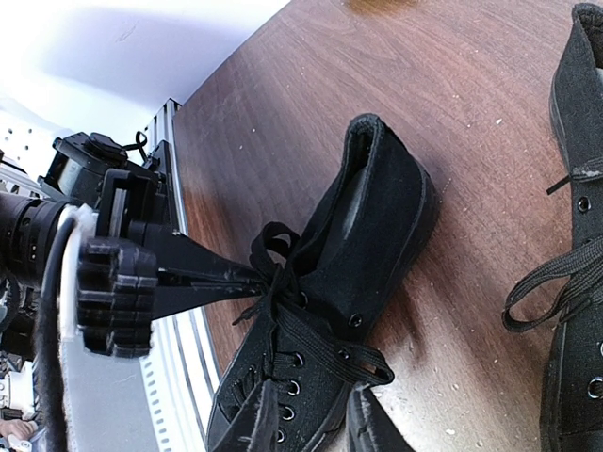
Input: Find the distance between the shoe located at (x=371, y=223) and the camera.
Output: roughly 15.2 centimetres
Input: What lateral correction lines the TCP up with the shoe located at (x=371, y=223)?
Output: right: 2.9 centimetres
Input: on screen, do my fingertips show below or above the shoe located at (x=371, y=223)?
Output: below
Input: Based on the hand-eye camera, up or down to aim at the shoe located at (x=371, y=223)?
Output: up
